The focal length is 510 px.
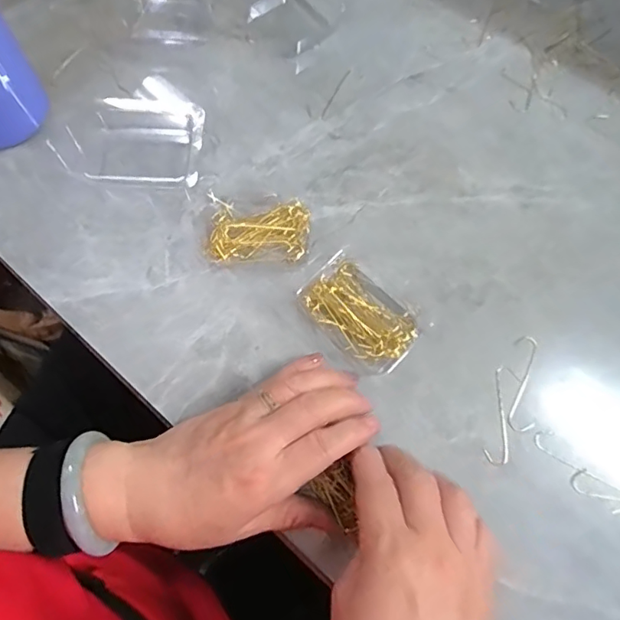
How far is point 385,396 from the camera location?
34.5 centimetres

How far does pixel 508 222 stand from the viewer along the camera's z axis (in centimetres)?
39.0

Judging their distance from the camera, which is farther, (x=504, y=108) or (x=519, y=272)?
(x=504, y=108)

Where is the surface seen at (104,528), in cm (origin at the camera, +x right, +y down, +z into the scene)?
(-11.5, 11.9, 28.0)

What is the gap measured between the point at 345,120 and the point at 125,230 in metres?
0.196

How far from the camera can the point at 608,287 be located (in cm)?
38.4

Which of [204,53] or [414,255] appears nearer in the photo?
[414,255]

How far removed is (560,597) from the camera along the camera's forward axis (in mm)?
324

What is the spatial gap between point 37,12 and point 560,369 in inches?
20.44

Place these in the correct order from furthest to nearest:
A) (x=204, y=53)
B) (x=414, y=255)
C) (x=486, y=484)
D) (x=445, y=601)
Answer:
(x=204, y=53) > (x=414, y=255) > (x=486, y=484) > (x=445, y=601)

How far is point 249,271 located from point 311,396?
108 millimetres

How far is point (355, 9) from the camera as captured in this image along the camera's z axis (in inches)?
17.50

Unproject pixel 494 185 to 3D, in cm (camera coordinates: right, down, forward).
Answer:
(13.6, -9.7, 40.1)

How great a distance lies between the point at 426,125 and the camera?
41.3 centimetres

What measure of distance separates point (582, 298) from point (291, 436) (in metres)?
0.233

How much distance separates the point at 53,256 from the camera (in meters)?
0.356

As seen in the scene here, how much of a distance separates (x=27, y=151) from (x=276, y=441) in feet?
0.986

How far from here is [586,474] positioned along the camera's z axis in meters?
0.341

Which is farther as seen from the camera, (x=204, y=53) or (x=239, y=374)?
(x=204, y=53)

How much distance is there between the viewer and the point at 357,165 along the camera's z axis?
39.7cm

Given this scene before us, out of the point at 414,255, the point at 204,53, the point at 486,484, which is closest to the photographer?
the point at 486,484

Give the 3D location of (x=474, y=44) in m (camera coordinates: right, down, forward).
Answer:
(0.138, -0.231, 0.442)

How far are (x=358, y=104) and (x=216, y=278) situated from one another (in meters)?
0.190
